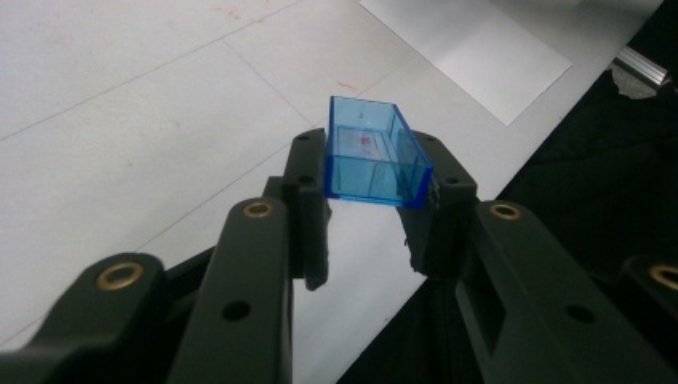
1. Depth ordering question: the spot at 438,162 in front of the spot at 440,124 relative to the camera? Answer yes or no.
Yes.
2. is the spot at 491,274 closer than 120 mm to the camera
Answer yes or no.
Yes.
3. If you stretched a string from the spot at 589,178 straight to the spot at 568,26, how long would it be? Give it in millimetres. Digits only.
160
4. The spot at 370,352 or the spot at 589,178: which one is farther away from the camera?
spot at 589,178
